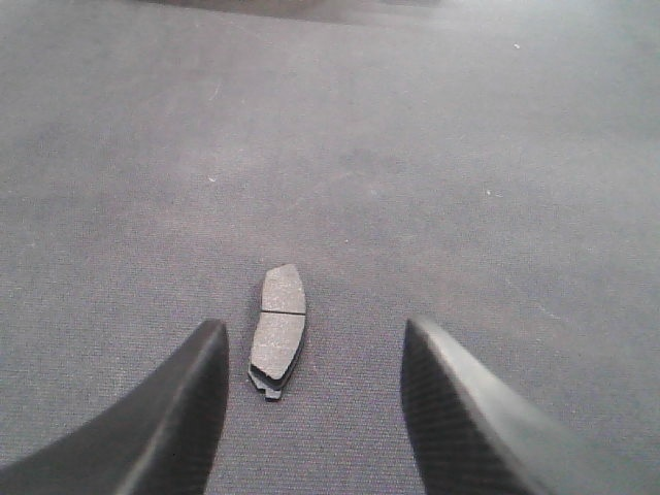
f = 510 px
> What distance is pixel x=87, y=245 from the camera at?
about 0.415 metres
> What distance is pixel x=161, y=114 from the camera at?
about 0.570 metres
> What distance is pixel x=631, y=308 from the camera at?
about 0.417 metres
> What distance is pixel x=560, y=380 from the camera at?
about 0.362 metres
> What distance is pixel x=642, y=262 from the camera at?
about 0.460 metres
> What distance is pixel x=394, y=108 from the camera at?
about 0.629 metres
